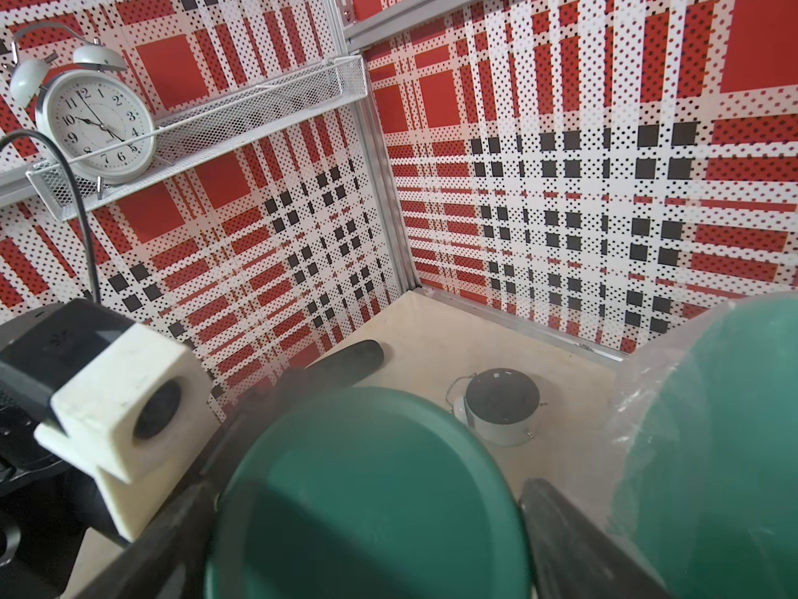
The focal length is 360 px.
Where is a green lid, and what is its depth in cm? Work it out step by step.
Position in the image: (369, 523)
Endpoints: (218, 512), (520, 512)
Span in pixels = 520 − 218 = 302 px
Actual span ≈ 7.4 cm
Distance from the camera = focal length × actual span ÷ span in pixels = 360 × 7.4 ÷ 302 = 8.8 cm
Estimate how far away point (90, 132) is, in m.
0.409
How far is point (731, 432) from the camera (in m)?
0.212
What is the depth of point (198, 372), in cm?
11.6
